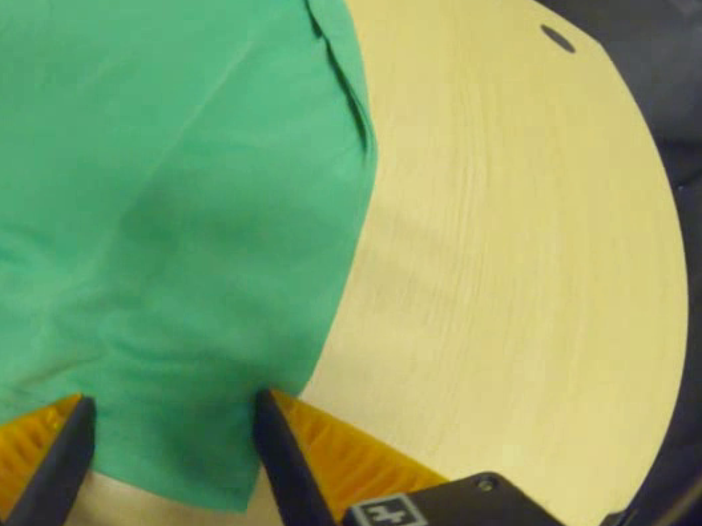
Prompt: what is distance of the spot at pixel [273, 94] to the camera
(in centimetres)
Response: 19.9cm

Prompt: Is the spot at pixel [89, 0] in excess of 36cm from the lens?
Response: nope

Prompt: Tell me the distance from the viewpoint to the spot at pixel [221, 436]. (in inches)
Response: 5.3in

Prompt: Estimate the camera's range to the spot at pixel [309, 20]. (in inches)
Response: 9.5in

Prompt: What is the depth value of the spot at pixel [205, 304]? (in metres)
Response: 0.146m

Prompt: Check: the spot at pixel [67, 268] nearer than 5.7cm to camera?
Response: nope

